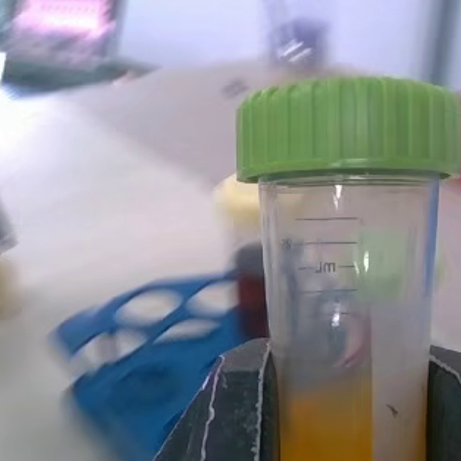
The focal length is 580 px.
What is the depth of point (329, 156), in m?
0.074
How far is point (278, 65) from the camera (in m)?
0.769
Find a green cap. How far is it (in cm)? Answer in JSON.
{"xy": [348, 124], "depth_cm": 7.3}
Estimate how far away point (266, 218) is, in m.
0.084
